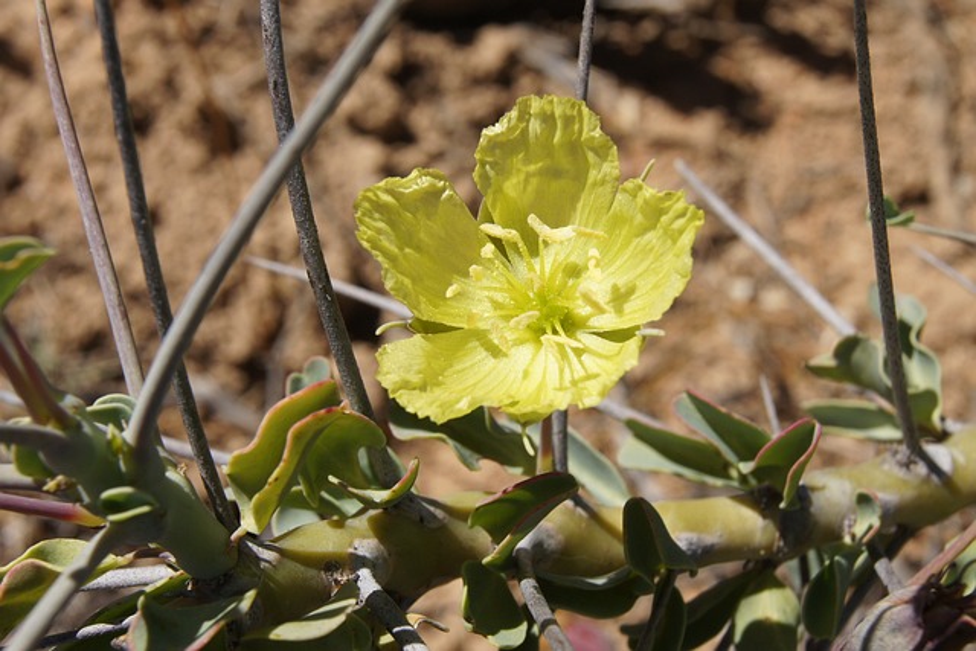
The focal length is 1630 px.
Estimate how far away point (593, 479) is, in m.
0.19
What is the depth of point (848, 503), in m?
0.18
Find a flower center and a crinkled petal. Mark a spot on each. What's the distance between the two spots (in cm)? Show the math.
Flower center: pixel (534, 285), depth ≈ 18.7 cm
Crinkled petal: pixel (502, 372), depth ≈ 17.5 cm
Gap across the image ≈ 1.0 cm
Depth gap = 18.7 - 17.5 = 1.2 cm
Distance = √(gap across the image² + depth gap²) = √(1.0² + 1.2²) = 1.6 cm
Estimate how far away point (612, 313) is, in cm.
18.0
